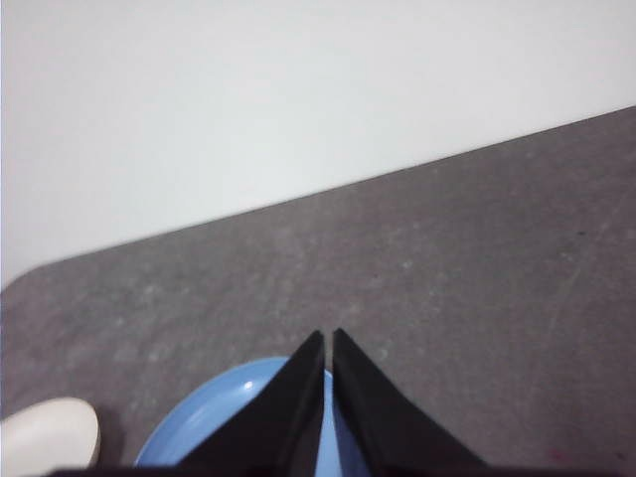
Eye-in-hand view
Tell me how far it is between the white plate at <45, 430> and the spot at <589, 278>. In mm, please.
Roughly 580 millimetres
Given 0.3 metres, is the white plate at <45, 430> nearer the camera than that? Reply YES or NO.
NO
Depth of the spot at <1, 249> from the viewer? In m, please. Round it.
Roughly 0.95 metres
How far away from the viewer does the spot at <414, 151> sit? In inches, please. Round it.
Roughly 30 inches
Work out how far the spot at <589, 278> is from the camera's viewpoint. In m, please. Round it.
Roughly 0.43 metres
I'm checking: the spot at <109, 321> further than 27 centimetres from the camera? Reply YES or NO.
YES
